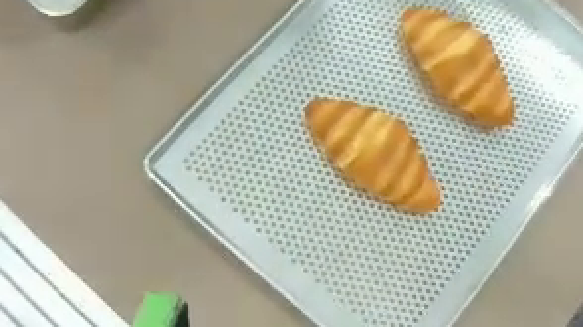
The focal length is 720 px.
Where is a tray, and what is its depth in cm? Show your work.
Location: (417, 274)
Edge pixels: (276, 25), (518, 236)
Span in pixels = sqrt((518 - 276)^2 + (236 - 25)^2) = 321 px
True span: about 30.8 cm
Depth = focal length * true span / span in pixels = 720 * 30.8 / 321 = 69.1 cm
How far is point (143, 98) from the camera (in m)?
0.639
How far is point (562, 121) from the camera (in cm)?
72.1
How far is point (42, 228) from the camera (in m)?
0.585
